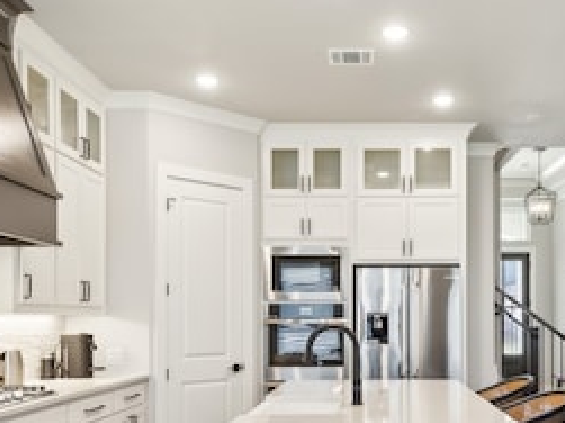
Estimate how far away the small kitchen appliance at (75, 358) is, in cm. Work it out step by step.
Edges: (77, 333), (77, 378)
Real size: about 29.4 cm
Apparent size = 378 - 333 = 45 px
Focal length: about 680 px
Depth = focal length * real size / apparent size = 680 * 29.4 / 45 = 444.3 cm
